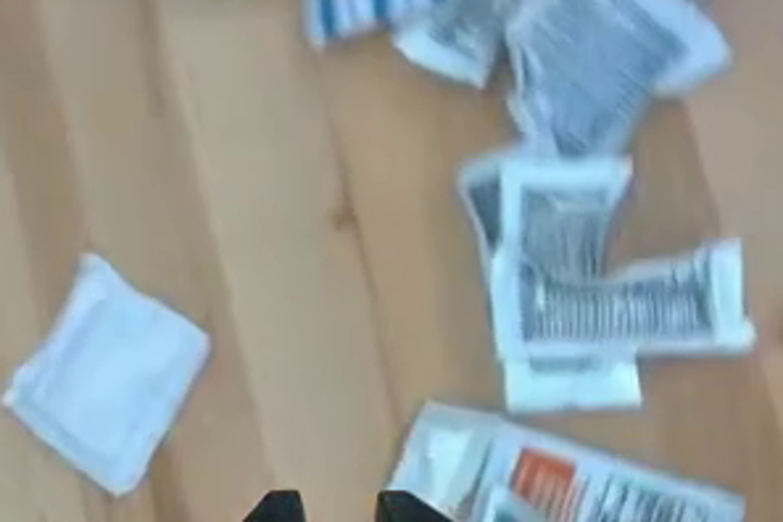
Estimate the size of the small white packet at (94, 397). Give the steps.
True size ~ 6.1 cm
Opposite edges: (61, 455), (151, 300)
Size in pixels = sqrt((151 - 61)**2 + (455 - 300)**2) = 179 px
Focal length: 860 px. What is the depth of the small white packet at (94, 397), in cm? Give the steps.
Depth = focal length * true size / size in pixels = 860 * 6.1 / 179 = 29.3 cm
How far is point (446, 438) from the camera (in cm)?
23.4
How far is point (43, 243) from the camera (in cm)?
29.2
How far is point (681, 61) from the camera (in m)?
0.208
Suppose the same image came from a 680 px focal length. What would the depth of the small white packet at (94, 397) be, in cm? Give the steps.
Depth = focal length * true size / size in pixels = 680 * 6.1 / 179 = 23.2 cm
